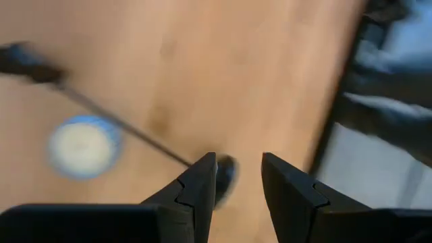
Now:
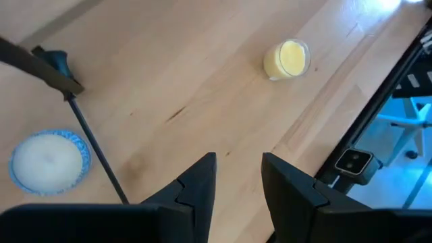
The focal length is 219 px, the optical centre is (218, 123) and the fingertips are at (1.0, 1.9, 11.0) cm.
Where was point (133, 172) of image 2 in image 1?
[161, 123]
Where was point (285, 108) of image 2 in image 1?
out of view
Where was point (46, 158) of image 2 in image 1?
[78, 148]
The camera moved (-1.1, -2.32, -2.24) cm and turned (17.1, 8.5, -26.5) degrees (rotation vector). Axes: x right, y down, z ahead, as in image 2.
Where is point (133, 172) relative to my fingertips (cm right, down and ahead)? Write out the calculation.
Match in image 1: (161, 123)
Lens distortion: small
Corrected for the turn = (161, 123) rotated by (-17.1, -8.5, 26.5) degrees = (115, 154)
Disparity in x = 115 - 133 = -18 px
Pixels from centre = 115 - 218 = -103 px
Depth = (focal length * move right - pixels from centre * move ahead) / disparity = (219 * (-1.1) - (-103) * (-2.24)) / (-18) = (-240.9 - 230.72) / (-18) = -471.62 / (-18) = 26.2 cm
Right of the camera = (x - centre x) * depth / focal length = (133 - 218) * 26.2 / 219 = -10.2 cm
Down from the camera = (y - centre y) * depth / focal length = (172 - 123) * 26.2 / 219 = 5.9 cm
From the fingertips = (right, down, depth) - fingertips = (-10.2, 5.9, 26.2) - (1.0, 1.9, 11.0) = (-11.2, 4.0, 15.2) cm
Between the fingers? no
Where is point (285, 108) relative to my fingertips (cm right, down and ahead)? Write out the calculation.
Match in image 1: out of view, so can't triangulate
Estimated depth ~ 33.2 cm
Right of the camera = (x - centre x) * depth / focal length = (285 - 218) * 33.2 / 219 = 10.2 cm
Down from the camera = (y - centre y) * depth / focal length = (108 - 123) * 33.2 / 219 = -2.3 cm
From the fingertips = (right, down, depth) - fingertips = (10.2, -2.3, 33.2) - (1.0, 1.9, 11.0) = (9.2, -4.2, 22.2) cm
Between the fingers? no
